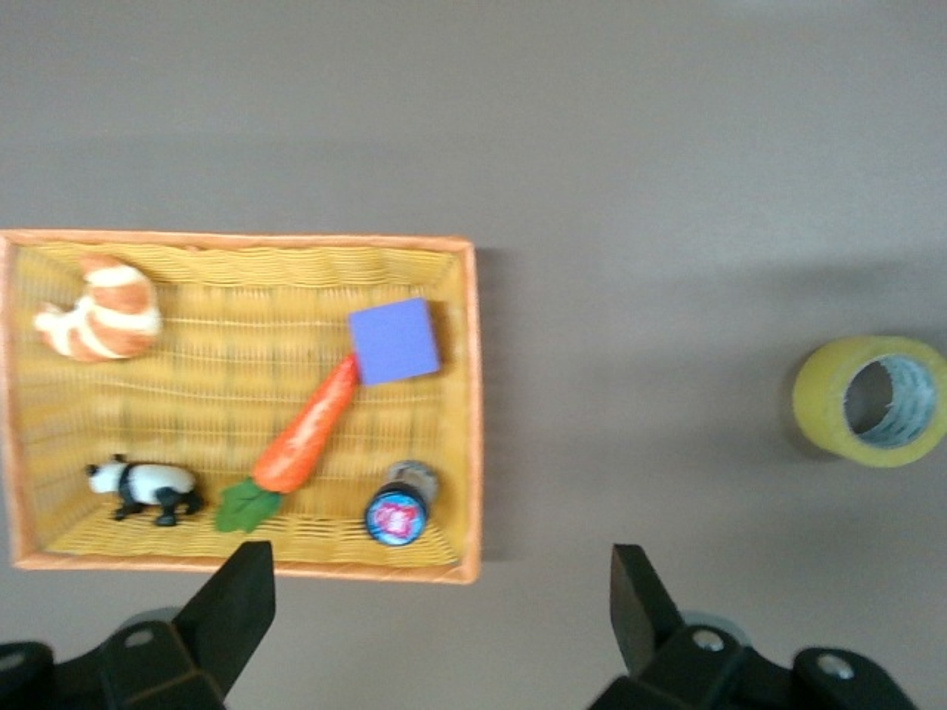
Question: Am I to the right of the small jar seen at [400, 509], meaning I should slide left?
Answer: Yep

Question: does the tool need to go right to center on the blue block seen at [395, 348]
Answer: Nope

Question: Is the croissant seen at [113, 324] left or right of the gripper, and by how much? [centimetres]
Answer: For the croissant seen at [113, 324]: 29.4 centimetres to the left.

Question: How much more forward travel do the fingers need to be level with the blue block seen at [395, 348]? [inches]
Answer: Around 11.6 inches forward.

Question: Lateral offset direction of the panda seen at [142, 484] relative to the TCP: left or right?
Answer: Pretty sure it's left.

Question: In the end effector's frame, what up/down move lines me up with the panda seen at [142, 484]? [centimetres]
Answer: In the gripper's frame, the vertical correction needed to align with the panda seen at [142, 484] is 7.5 centimetres down.

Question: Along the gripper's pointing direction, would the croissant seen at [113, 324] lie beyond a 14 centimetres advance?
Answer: Yep

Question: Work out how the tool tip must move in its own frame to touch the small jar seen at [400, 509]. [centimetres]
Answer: The fingertips will meet the small jar seen at [400, 509] after a gripper-frame move of 5.0 centimetres to the left, 7.5 centimetres down and 26.8 centimetres forward.

